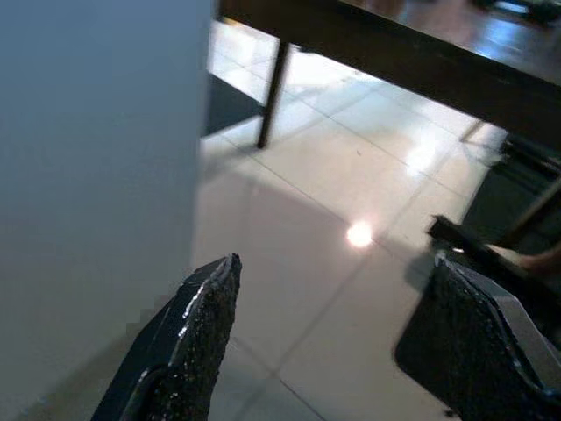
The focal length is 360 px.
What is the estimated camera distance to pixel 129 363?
0.07 metres

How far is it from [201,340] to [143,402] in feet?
0.06

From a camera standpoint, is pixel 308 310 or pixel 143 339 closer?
pixel 143 339

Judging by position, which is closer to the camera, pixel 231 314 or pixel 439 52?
pixel 231 314

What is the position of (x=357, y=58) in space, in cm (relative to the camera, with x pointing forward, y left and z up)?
(46.8, -9.3, 20.0)

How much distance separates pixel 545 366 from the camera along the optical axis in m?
0.07

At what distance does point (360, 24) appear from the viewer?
1.432ft

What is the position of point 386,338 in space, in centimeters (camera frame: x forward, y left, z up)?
(94.5, -26.5, -34.6)

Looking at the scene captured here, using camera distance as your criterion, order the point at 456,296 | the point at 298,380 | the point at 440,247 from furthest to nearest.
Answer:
the point at 440,247 → the point at 298,380 → the point at 456,296

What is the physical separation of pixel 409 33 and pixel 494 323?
436 millimetres

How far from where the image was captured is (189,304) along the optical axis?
0.270ft

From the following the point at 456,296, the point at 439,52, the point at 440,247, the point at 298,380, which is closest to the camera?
the point at 456,296

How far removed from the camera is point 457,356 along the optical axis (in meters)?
0.09

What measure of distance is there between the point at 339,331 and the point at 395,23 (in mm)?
747

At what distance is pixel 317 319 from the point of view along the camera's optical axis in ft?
3.08

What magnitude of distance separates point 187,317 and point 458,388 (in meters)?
0.07

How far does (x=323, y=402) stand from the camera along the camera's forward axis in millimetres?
806

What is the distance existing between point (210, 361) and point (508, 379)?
6.6cm

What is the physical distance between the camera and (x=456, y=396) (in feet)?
0.29

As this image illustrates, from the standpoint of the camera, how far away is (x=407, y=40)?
435 millimetres

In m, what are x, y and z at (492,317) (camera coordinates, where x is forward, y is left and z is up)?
(0.079, -0.046, -0.024)

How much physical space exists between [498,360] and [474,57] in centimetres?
45.1

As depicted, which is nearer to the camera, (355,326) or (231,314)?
(231,314)
